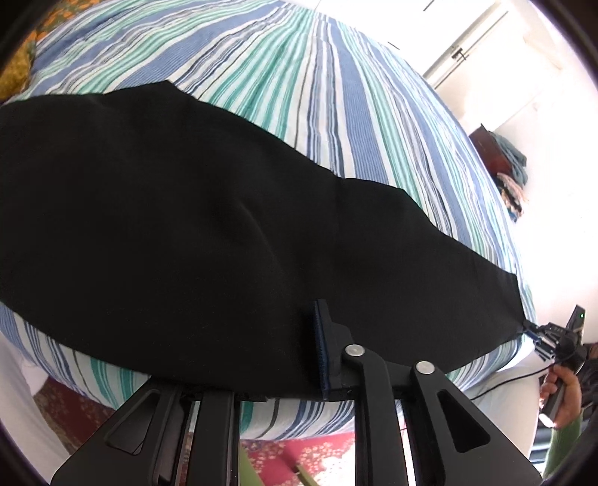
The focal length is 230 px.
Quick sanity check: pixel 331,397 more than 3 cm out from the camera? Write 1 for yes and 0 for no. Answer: 1
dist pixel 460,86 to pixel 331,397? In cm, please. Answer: ~340.0 cm
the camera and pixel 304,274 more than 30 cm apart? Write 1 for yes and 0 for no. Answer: 0
